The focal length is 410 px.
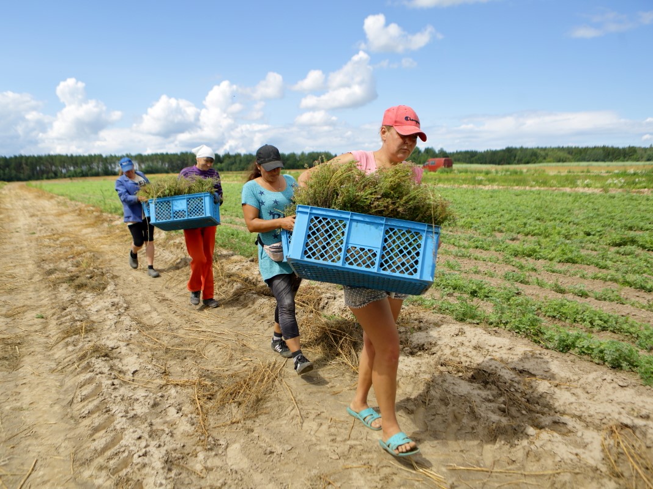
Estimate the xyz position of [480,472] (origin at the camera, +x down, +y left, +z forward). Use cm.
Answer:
(156, -105, 281)

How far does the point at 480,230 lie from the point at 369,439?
9.45m

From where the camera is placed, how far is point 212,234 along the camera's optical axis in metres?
6.11

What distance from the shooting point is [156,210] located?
19.0 ft

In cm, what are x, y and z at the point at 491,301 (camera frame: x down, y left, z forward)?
(78, -226, 563)

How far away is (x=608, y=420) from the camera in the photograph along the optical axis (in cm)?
298

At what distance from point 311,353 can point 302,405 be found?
1.02 meters

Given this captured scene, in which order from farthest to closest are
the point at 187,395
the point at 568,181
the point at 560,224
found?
1. the point at 568,181
2. the point at 560,224
3. the point at 187,395

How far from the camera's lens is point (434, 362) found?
13.1 ft

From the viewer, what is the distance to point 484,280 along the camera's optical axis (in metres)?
6.90

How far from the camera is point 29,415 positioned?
128 inches

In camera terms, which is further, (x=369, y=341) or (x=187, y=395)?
(x=187, y=395)

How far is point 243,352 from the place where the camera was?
4.54 metres

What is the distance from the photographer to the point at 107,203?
2093 cm

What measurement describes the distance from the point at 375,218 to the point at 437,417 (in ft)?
6.50

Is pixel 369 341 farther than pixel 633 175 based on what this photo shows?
No

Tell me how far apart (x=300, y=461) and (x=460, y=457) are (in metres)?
1.15

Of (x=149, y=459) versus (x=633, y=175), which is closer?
(x=149, y=459)

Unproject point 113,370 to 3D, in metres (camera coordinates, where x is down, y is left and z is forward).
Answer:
(1.24, 2.10, 3.97)

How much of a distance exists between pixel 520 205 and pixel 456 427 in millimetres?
14743

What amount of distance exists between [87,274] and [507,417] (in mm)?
7324

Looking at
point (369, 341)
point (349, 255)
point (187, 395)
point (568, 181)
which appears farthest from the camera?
point (568, 181)

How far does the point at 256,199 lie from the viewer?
150 inches
